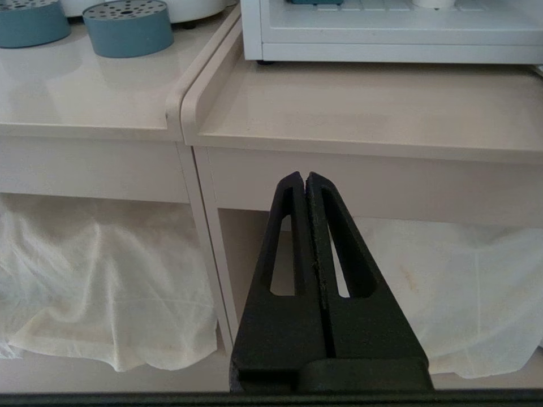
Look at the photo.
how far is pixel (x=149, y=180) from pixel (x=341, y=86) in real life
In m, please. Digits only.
0.244
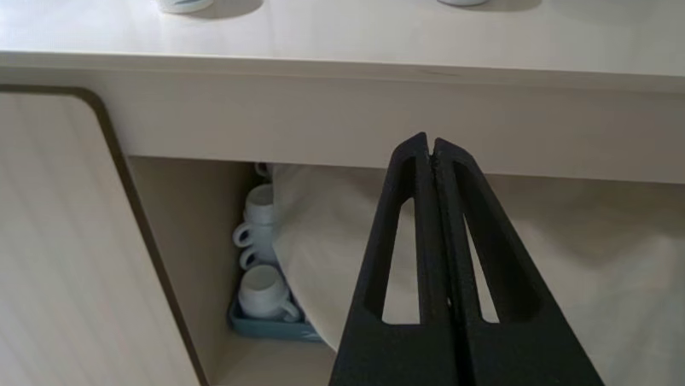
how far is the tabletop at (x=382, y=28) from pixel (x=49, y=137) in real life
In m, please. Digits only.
0.315
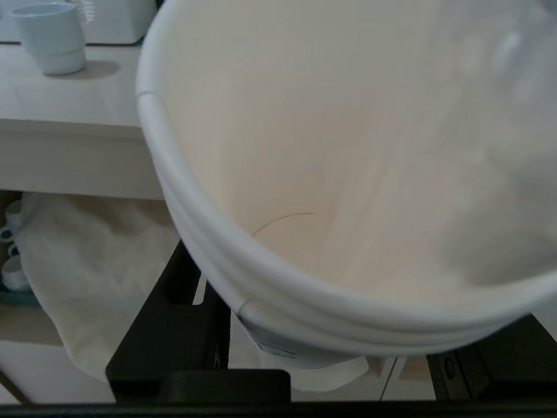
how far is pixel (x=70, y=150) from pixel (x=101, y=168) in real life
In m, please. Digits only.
0.037
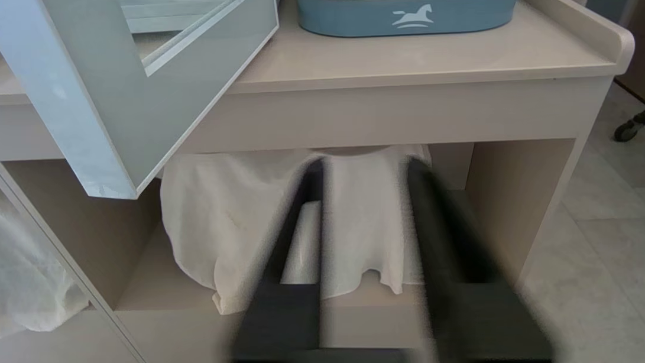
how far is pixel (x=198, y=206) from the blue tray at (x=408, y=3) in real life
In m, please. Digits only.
0.506
